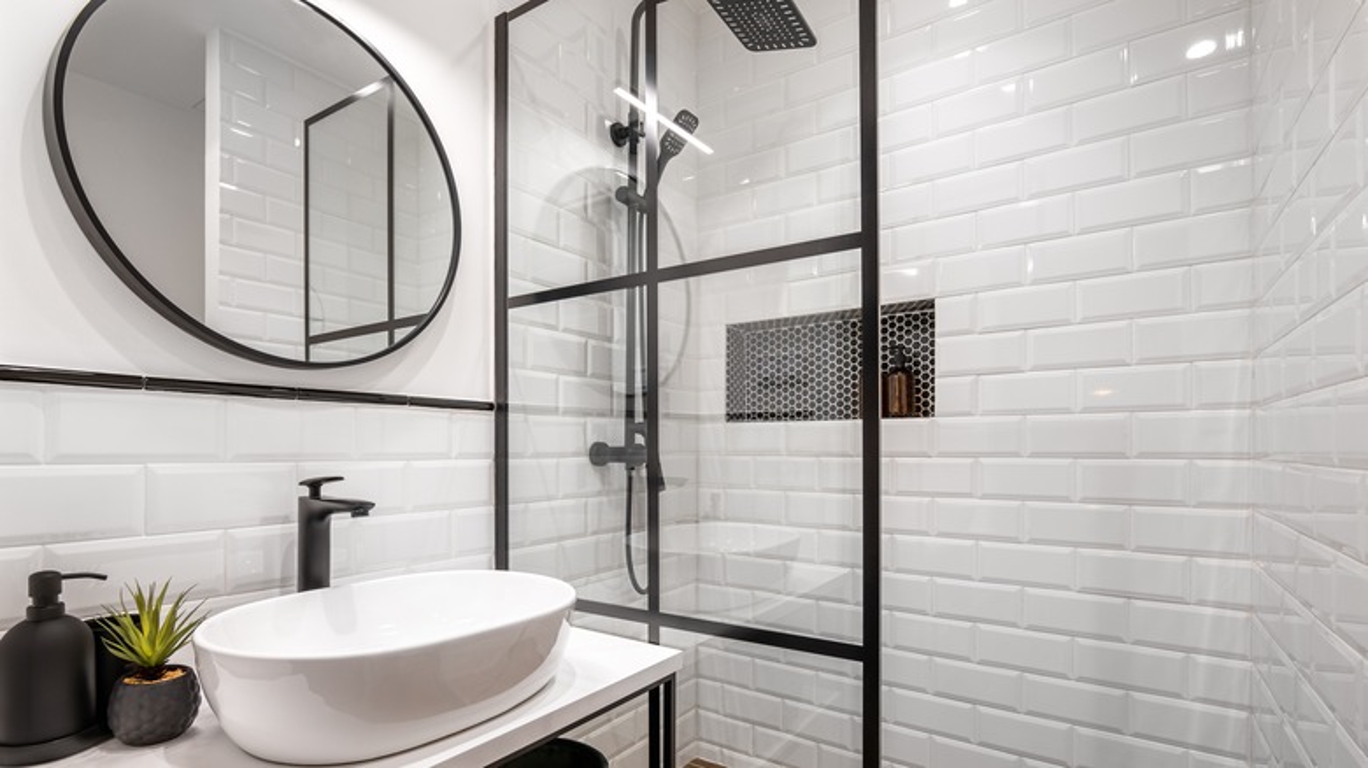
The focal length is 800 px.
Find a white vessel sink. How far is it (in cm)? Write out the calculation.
Position in the image: (381, 663)
Opposite edges: (206, 695), (567, 628)
Size in the image = √((567 - 206)² + (695 - 628)²) = 367 px
True size ≈ 36.8 cm
Depth = focal length · true size / size in the image = 800 · 36.8 / 367 = 80.2 cm
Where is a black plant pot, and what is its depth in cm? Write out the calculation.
Position in the image: (153, 709)
Opposite edges: (109, 725), (199, 691)
Size in the image = √((199 - 109)² + (725 - 691)²) = 96 px
True size ≈ 9.5 cm
Depth = focal length · true size / size in the image = 800 · 9.5 / 96 = 79.2 cm
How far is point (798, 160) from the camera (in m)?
1.166
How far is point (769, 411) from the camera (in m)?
1.178
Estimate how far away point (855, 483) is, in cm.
109.1
